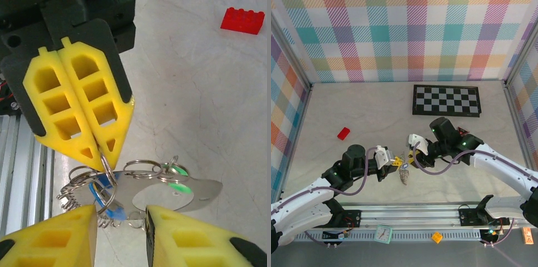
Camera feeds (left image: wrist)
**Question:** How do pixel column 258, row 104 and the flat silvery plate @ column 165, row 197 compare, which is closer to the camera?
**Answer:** The flat silvery plate @ column 165, row 197 is the nearer one.

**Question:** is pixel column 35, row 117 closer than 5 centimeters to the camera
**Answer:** no

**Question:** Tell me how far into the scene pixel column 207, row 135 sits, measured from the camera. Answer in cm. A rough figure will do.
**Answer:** Estimated at 32 centimeters.

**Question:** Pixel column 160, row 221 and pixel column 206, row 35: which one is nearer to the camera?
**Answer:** The closer one is pixel column 160, row 221.

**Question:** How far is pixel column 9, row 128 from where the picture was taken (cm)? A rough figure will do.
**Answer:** It's 34 centimeters away.

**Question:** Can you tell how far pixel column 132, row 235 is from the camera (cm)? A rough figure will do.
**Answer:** I'd estimate 26 centimeters.

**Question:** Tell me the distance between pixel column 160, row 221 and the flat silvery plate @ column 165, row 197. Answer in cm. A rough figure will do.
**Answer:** It comes to 22 centimeters.

